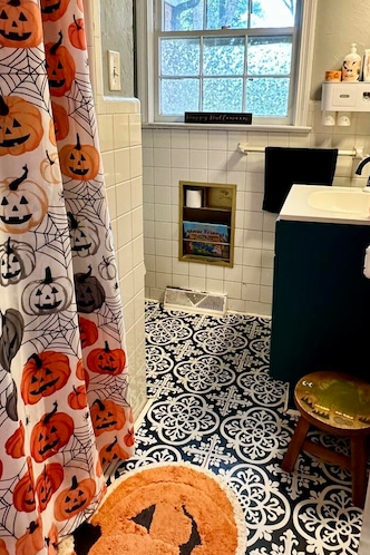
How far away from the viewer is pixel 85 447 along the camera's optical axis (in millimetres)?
1269

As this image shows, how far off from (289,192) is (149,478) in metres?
1.40

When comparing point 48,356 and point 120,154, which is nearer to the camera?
point 48,356

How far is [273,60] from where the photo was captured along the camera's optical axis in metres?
2.08

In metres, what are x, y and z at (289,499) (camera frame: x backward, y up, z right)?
(-1.47, -0.73, 0.36)

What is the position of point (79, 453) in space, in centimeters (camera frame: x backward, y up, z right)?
(-127, -49, -30)

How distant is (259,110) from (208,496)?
187 cm

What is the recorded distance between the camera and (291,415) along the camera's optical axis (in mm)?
1810

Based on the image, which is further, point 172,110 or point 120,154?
point 172,110

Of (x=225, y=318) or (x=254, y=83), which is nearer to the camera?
(x=254, y=83)

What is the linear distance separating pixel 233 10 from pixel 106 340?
6.27 ft

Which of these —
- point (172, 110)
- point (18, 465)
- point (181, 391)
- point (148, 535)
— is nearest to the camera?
point (18, 465)

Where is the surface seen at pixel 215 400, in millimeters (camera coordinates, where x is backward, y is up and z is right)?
(-1900, -529, 142)

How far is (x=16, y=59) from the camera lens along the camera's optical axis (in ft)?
2.77

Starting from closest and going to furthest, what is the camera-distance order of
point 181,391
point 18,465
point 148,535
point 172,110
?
point 18,465 < point 148,535 < point 181,391 < point 172,110

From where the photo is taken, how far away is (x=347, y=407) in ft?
4.57

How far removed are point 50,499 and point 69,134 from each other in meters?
1.03

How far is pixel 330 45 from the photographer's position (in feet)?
6.27

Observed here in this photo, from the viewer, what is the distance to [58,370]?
1.15m

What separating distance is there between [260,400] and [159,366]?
0.53m

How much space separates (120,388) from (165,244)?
53.2 inches

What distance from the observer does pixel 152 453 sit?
1648 mm

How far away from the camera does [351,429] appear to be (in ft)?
4.33
